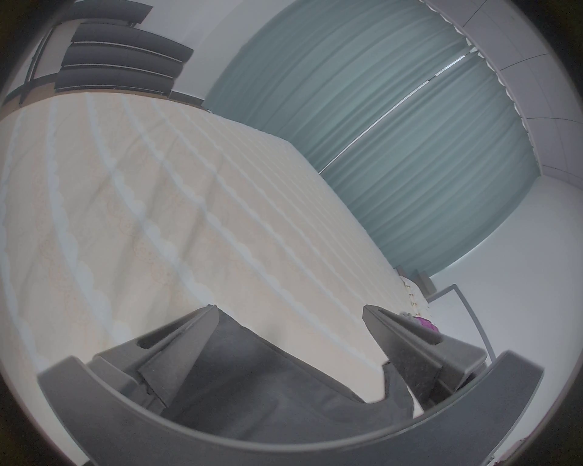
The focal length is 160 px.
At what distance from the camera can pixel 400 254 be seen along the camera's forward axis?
145.5 cm

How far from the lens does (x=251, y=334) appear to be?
12.7cm

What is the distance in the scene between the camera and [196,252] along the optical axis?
150mm

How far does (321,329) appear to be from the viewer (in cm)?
21.1

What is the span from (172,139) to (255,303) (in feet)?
0.996

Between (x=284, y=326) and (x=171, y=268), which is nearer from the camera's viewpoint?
(x=171, y=268)

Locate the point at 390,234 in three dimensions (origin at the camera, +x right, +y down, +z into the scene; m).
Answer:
(0.988, 0.016, 1.399)

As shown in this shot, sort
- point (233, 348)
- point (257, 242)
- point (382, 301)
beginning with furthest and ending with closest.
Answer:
point (382, 301), point (257, 242), point (233, 348)

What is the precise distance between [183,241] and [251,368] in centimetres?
13.8

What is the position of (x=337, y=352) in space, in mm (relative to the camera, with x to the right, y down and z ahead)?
(73, 186, 203)

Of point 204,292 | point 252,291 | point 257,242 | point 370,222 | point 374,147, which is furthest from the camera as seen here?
point 370,222

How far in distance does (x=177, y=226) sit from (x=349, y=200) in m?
1.439

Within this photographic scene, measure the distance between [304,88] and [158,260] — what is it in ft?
5.478

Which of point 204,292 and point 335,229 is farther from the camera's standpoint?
point 335,229

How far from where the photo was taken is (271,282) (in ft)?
0.663

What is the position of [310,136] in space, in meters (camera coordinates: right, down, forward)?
(0.171, -0.870, 1.275)

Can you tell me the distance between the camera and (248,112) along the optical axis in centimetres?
134.4

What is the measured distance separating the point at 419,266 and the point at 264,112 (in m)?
2.325

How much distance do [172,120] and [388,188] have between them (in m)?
1.509

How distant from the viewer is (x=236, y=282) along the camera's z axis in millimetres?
165

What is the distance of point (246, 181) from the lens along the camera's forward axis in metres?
0.308

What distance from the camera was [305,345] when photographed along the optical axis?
0.175 metres

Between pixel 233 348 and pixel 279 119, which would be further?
pixel 279 119
